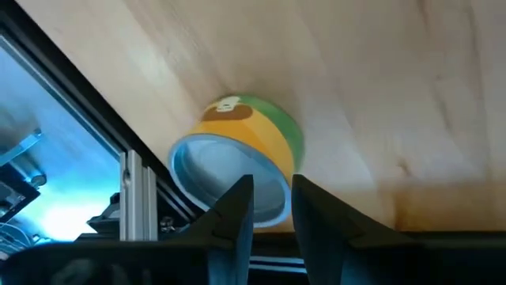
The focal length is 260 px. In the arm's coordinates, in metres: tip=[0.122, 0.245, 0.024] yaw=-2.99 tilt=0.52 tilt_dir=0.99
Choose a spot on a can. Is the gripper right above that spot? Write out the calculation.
Can: at (245, 139)
Going straight down, the gripper lands at: (285, 163)
Gap right in the image ≈ -0.018 m
Gap up in the image ≈ 0.013 m
Image right, in the arm's axes = (cos(yaw), sin(yaw)) = (cos(-2.99), sin(-2.99)) = (-0.989, -0.151)
Image up, in the arm's axes = (-sin(yaw), cos(yaw)) = (0.151, -0.989)
Move = gap right · image right + gap up · image up = -0.018 · (-0.989, -0.151) + 0.013 · (0.151, -0.989) = (0.020, -0.010) m
New position = tip + move = (0.122, 0.245) + (0.020, -0.010) = (0.142, 0.235) m
Length of the move = √(0.020² + (-0.010)²) = 0.022 m
Lined up (within 0.02 m)? 0.022 ≥ 0.02, so no
